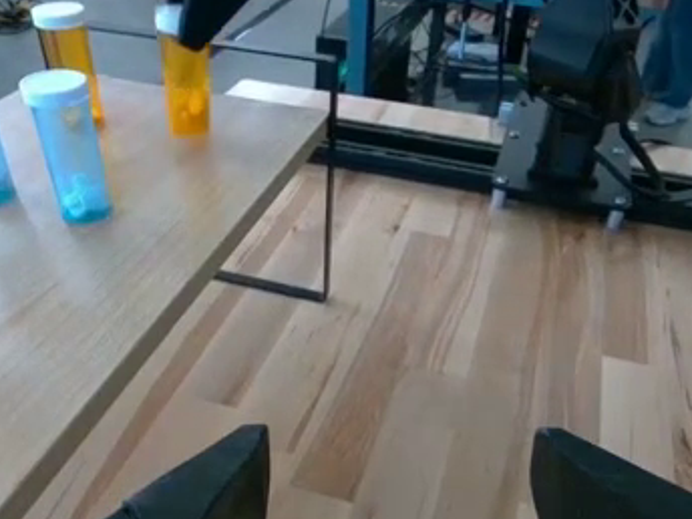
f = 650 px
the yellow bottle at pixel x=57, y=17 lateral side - Left
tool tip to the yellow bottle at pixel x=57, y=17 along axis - 27.6 centimeters
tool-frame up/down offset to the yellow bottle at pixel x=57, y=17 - Up by 10.1 centimeters
